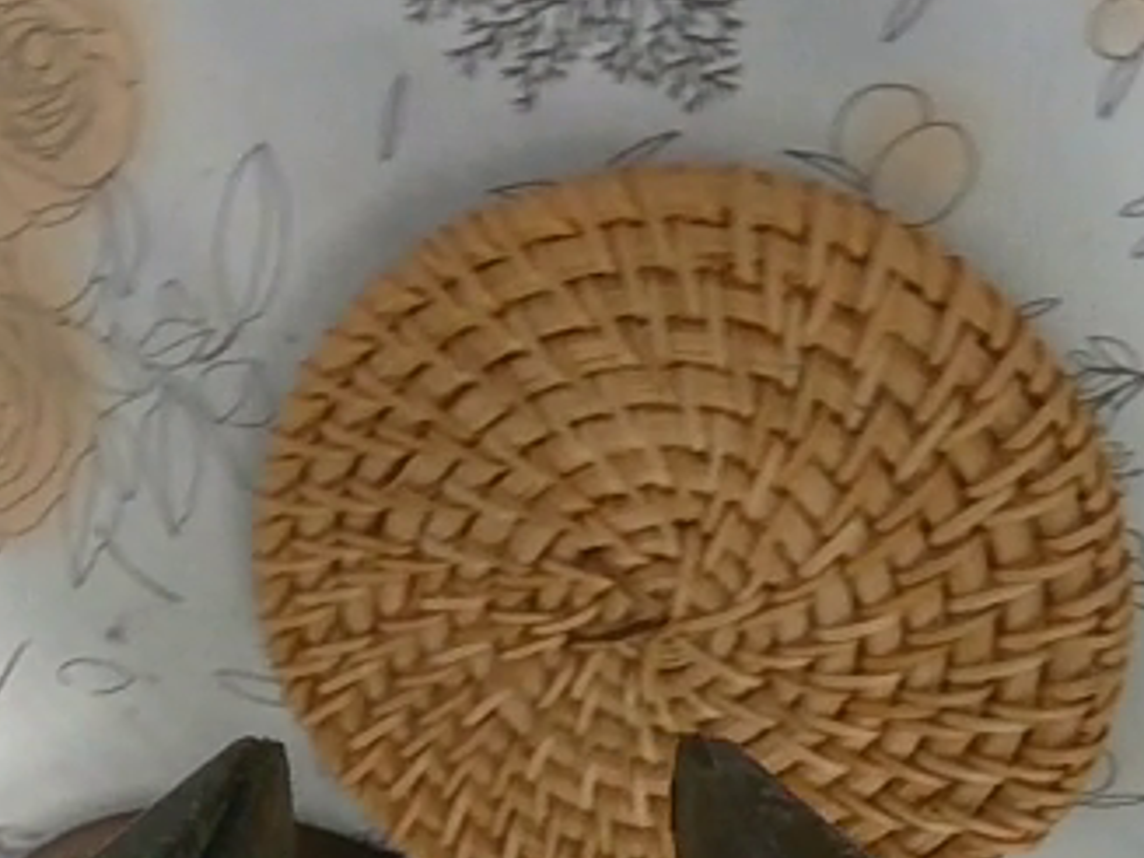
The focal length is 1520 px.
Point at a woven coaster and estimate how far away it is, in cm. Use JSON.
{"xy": [687, 488], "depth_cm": 16.6}
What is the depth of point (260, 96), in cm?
16.6
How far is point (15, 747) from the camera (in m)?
0.213
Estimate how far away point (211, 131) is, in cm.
16.9
